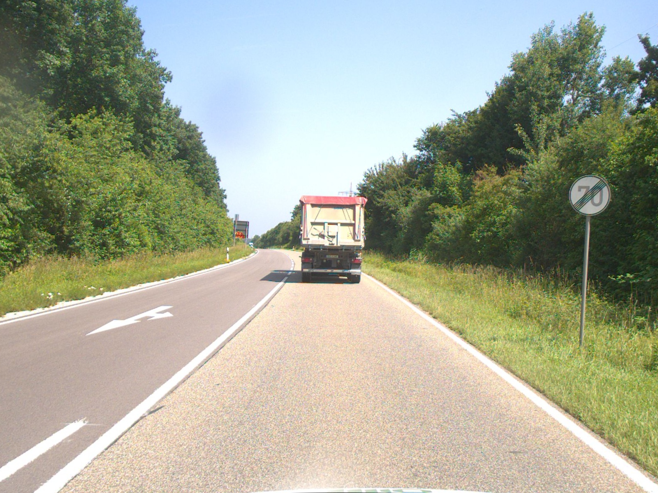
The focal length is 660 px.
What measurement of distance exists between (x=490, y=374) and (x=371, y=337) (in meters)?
3.38

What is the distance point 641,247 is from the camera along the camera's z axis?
14982 millimetres

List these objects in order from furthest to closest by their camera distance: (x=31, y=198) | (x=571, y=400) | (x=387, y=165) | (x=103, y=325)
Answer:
(x=387, y=165) → (x=31, y=198) → (x=103, y=325) → (x=571, y=400)

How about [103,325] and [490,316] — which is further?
[490,316]

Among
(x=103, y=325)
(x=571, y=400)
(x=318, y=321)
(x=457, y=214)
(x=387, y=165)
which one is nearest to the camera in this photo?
(x=571, y=400)

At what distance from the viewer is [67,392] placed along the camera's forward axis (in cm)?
677

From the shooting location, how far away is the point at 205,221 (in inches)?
2713

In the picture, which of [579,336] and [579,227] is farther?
[579,227]

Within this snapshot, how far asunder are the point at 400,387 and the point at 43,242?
23969mm

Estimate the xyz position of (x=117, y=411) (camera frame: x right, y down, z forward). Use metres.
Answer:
(-1.93, 1.43, 6.11)

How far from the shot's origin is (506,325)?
13.0 metres

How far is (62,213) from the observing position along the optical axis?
2910cm

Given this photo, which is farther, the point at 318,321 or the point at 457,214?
the point at 457,214

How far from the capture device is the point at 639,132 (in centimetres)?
1560

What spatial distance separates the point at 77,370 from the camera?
790 centimetres

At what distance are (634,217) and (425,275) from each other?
16182 mm

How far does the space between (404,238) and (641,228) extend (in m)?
35.1

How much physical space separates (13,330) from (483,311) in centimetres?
996

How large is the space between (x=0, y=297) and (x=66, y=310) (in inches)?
60.1

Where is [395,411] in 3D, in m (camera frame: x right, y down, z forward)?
(0.62, 1.47, 6.21)

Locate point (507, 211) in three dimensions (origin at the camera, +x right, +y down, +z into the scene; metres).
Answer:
(7.63, -1.42, 28.19)

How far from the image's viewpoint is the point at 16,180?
23827mm

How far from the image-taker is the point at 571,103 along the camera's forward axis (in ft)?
154
